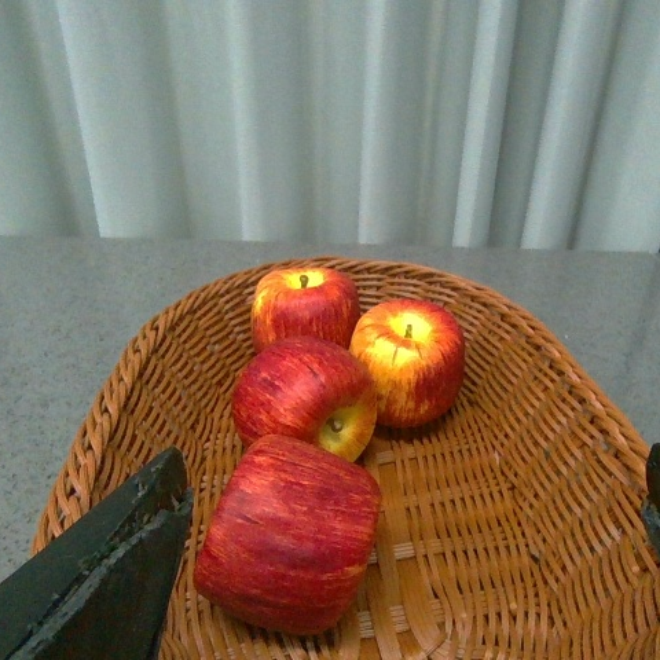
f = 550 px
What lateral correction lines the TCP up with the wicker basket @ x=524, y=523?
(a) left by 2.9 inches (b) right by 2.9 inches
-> b
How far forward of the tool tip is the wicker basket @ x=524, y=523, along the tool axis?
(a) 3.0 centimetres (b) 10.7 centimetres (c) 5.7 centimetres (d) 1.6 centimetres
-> b
